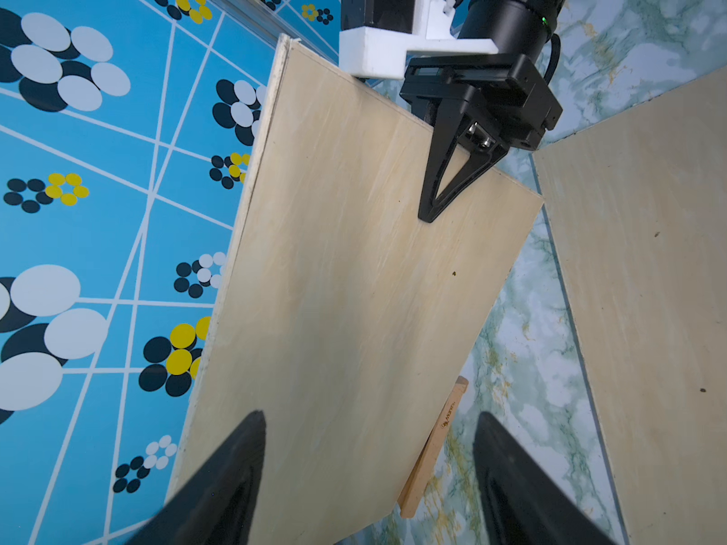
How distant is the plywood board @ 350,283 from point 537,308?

about 286 millimeters

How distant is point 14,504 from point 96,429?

about 77 millimeters

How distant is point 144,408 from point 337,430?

about 288 millimeters

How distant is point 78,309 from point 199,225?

about 173 millimeters

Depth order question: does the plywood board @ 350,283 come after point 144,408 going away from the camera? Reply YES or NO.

NO

